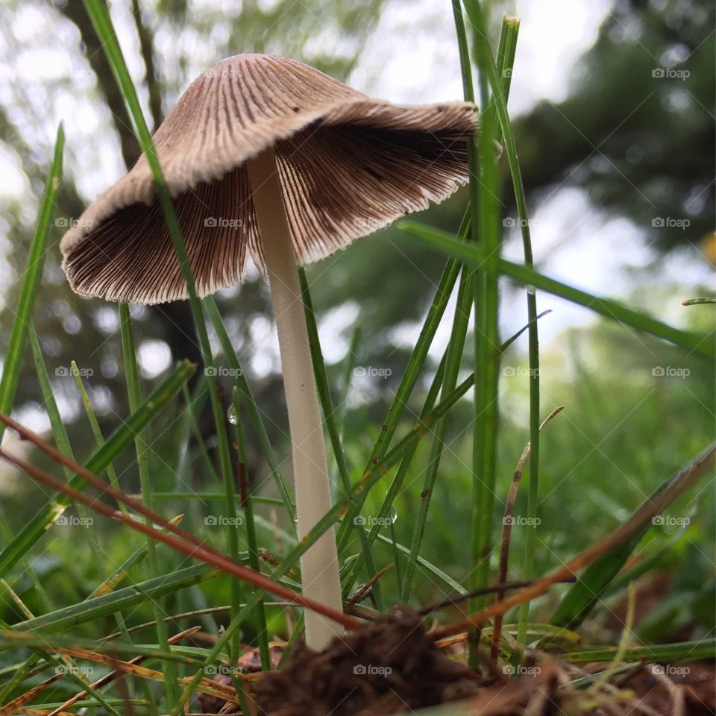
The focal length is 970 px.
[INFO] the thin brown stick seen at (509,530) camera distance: 113 millimetres
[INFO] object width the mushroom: 48 millimetres
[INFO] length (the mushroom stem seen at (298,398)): 62 millimetres
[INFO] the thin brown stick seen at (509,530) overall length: 31 millimetres
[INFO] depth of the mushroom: 127 millimetres
